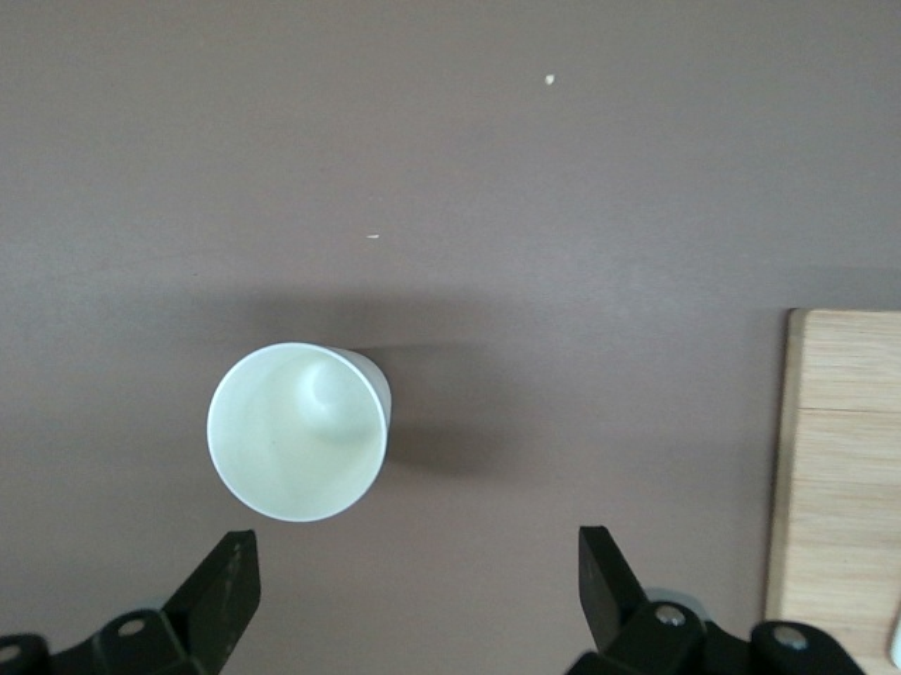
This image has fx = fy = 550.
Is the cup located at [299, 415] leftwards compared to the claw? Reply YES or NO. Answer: YES
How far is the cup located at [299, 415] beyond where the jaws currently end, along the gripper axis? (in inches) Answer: The cup located at [299, 415] is 5.5 inches ahead.
